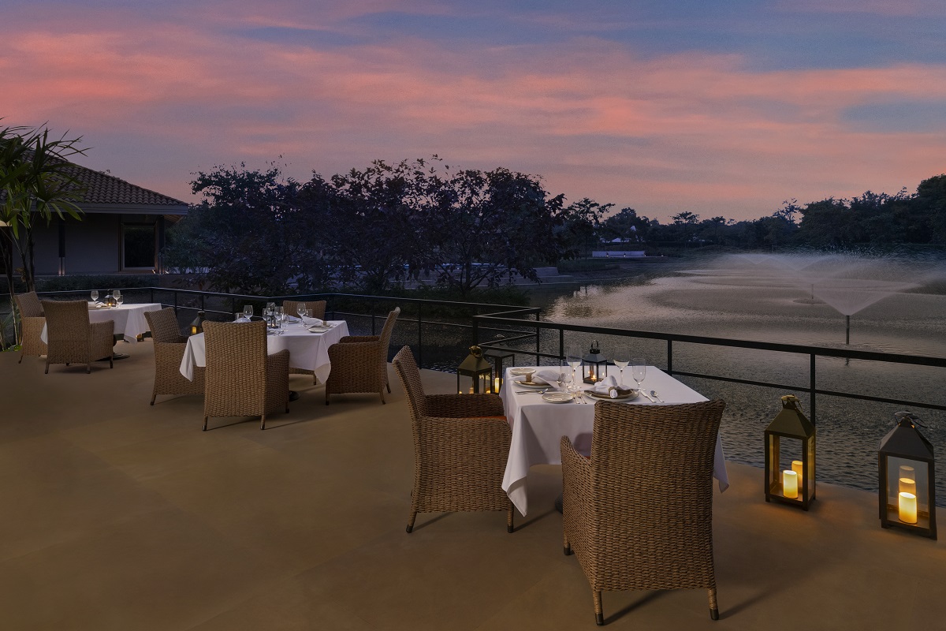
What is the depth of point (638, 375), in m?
3.377
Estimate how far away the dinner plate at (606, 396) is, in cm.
328.1
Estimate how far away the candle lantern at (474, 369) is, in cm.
452.0
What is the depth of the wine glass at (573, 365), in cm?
360.4
